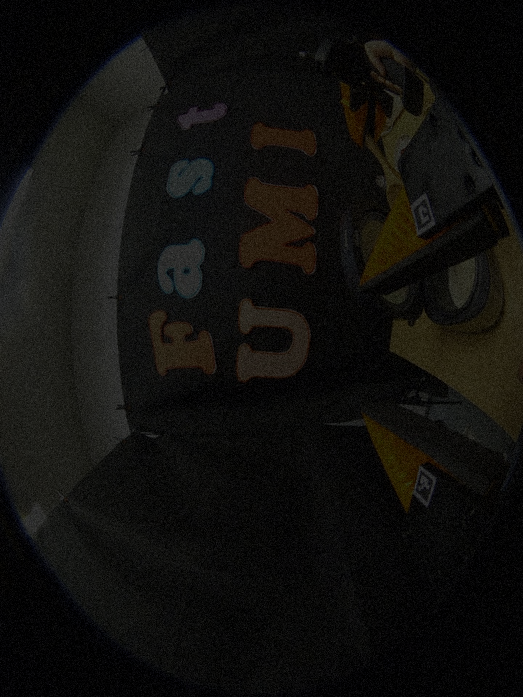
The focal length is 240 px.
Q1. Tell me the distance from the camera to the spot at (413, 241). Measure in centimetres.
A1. 7.7 cm

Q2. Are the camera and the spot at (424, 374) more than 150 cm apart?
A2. no

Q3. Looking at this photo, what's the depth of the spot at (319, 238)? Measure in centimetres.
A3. 76.1 cm

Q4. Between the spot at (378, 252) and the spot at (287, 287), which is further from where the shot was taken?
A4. the spot at (287, 287)

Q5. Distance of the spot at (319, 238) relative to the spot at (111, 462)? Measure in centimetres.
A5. 130.2 cm

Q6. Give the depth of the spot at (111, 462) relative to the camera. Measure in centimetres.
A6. 69.1 cm

